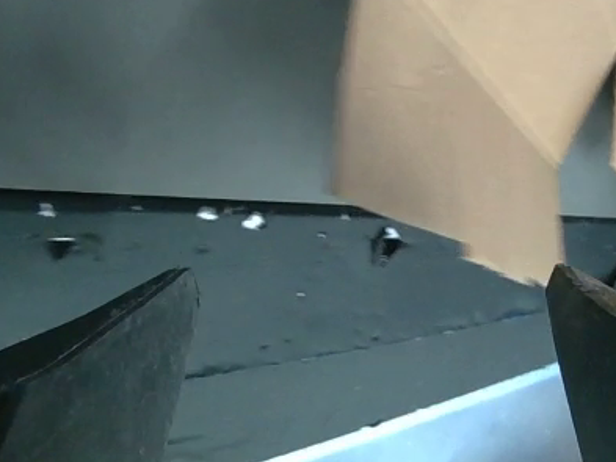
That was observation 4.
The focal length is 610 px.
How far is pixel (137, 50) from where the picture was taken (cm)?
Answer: 14.6 centimetres
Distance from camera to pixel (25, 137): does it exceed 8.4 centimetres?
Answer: Yes
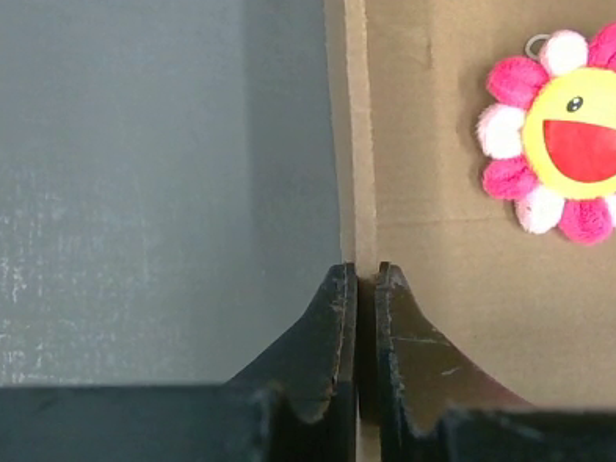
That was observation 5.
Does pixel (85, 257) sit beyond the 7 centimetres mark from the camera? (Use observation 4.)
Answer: Yes
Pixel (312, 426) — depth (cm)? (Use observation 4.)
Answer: 27.4 centimetres
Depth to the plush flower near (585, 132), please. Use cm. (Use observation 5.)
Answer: 18.0 centimetres
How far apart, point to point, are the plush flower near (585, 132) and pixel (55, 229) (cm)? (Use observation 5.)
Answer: 16.4 centimetres
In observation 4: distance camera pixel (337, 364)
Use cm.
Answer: 26.0 centimetres
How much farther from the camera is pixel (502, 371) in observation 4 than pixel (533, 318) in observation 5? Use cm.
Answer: 18.0 centimetres
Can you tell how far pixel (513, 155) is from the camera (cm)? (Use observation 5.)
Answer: 18.9 centimetres
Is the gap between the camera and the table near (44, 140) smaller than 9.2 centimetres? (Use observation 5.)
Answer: No
